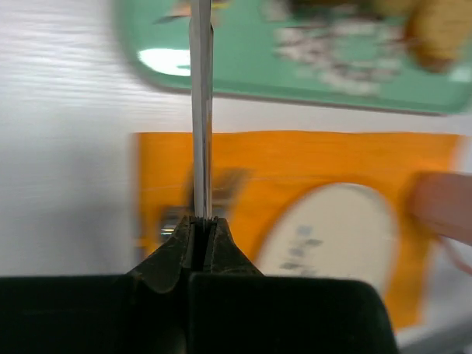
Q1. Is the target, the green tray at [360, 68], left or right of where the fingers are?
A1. right

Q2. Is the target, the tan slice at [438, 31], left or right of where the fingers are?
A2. right

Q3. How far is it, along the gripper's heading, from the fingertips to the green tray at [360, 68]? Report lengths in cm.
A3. 21.2cm

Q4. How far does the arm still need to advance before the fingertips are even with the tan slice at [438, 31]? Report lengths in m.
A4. 0.241m

